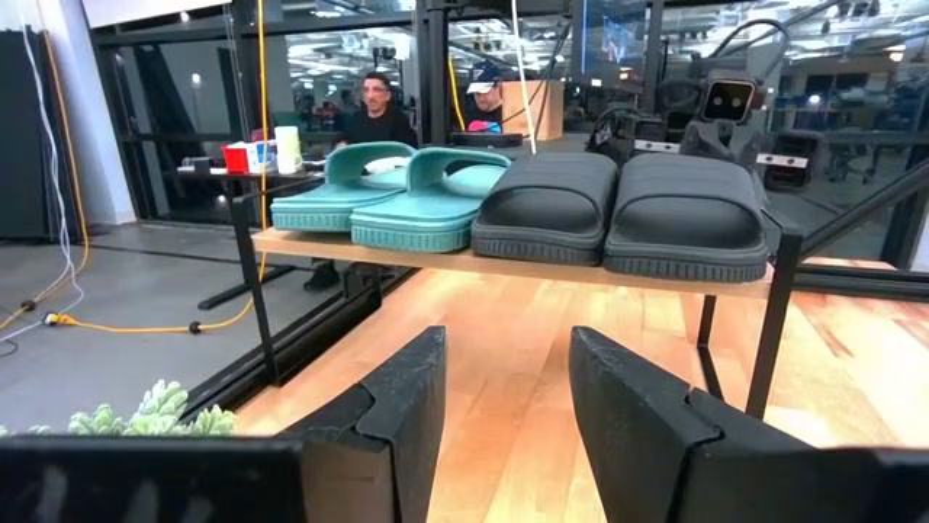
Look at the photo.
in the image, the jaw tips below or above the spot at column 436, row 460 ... Above
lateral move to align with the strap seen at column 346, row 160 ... Left 136 mm
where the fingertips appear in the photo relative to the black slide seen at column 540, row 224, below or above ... Below
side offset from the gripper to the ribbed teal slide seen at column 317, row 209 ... Left 127 mm
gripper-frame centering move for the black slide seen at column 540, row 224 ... Right 36 mm, down 23 mm
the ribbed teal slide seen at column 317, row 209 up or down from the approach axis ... Down
